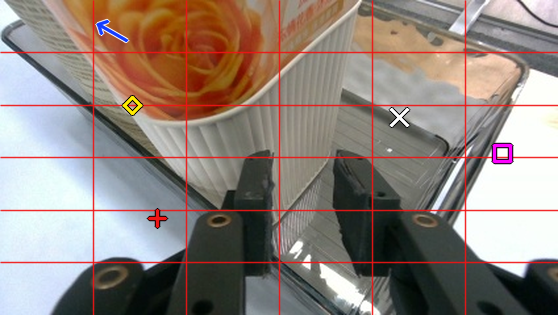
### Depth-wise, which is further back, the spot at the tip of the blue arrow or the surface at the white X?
The surface at the white X is the farther one.

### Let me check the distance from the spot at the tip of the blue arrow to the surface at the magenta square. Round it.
Best guess: 24 cm.

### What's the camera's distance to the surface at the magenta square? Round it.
Close to 20 cm.

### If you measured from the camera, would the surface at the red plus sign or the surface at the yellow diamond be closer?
the surface at the yellow diamond

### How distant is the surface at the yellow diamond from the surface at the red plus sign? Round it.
Looks like 13 cm.

